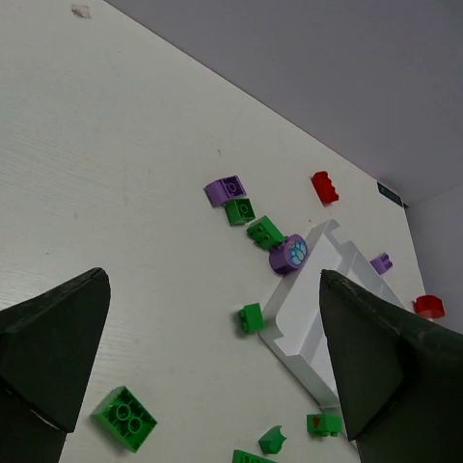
### what's the side-to-side gap from the fingers to the green lego seen at <121, 414>
I need it in inches.
Maybe 3.5 inches left.

### Are the gripper fingertips closer than 9 inches to the green square brick seen at <238, 209>? True or false?
False

### I want to know how far the green lego seen at <121, 414> is from the camera. I need it in inches.
That's 13.3 inches.

